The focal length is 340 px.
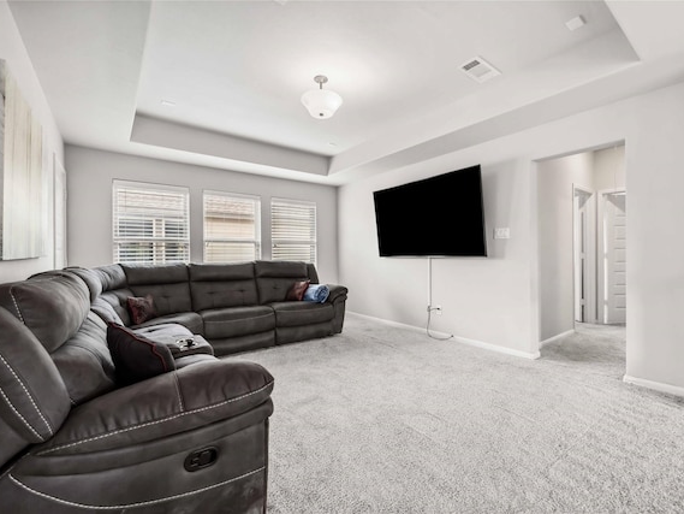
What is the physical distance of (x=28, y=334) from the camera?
1.03 meters

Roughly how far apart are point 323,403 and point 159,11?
9.53 feet

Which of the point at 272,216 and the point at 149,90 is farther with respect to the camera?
the point at 272,216

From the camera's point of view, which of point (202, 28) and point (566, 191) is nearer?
point (202, 28)

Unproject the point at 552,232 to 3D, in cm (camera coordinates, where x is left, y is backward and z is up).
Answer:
(-261, -411, 30)

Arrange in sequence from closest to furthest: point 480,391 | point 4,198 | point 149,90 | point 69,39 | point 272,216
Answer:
point 4,198, point 69,39, point 480,391, point 149,90, point 272,216

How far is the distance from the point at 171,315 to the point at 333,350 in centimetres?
179

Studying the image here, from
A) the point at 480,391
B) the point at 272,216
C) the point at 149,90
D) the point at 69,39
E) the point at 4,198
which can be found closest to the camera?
the point at 4,198

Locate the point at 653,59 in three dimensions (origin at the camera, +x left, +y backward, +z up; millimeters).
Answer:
(-2128, -2252, 1345)

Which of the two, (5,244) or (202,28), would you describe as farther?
(202,28)

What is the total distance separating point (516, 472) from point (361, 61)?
306cm

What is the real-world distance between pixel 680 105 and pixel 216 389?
3676 millimetres

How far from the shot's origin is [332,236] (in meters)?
6.38

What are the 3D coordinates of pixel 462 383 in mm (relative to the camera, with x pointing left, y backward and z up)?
(-1012, -2799, -1058)

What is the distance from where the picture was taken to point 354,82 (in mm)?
3207

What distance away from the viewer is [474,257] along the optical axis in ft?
13.1

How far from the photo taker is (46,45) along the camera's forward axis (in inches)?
85.5

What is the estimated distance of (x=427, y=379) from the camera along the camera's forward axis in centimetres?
289

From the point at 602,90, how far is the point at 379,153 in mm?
2467

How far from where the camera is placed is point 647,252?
2.68 meters

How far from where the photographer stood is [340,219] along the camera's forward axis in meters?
6.33

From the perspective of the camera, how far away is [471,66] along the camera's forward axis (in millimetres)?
2914

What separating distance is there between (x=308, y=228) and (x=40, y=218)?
4.08 meters
